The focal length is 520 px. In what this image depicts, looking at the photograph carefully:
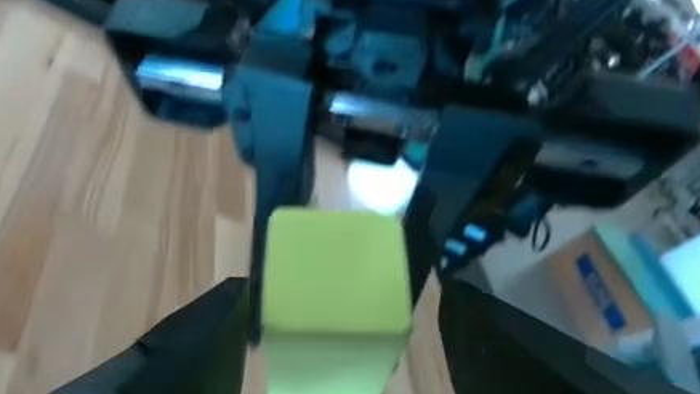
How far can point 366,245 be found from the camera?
0.375 feet

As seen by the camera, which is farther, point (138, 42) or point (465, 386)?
point (138, 42)

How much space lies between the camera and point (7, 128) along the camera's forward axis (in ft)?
1.292

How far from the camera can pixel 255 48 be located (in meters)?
0.166

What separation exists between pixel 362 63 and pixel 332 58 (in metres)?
0.010

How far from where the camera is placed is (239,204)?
0.523m

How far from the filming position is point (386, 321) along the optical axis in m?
0.105

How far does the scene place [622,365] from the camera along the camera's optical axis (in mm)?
71

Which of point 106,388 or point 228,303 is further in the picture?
point 228,303

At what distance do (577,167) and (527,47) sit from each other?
54.8cm

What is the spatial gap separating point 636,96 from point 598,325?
3.380 metres

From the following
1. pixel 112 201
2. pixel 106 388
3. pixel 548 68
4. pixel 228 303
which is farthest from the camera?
pixel 548 68

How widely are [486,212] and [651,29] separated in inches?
198.94

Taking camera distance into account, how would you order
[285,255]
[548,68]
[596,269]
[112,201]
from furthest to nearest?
[596,269] → [548,68] → [112,201] → [285,255]

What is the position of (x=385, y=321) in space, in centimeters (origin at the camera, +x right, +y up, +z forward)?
(0.7, -2.5, 10.5)

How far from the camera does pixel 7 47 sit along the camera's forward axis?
446 millimetres

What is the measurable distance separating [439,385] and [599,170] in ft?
1.385

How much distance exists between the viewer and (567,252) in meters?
3.524

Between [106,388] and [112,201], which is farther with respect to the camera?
[112,201]

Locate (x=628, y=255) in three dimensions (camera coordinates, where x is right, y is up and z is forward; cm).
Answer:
(173.3, -36.9, 337.2)

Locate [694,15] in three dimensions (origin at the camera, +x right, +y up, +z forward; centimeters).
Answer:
(258.7, 136.8, 416.4)

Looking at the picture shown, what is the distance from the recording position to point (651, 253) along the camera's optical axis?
361.2 centimetres
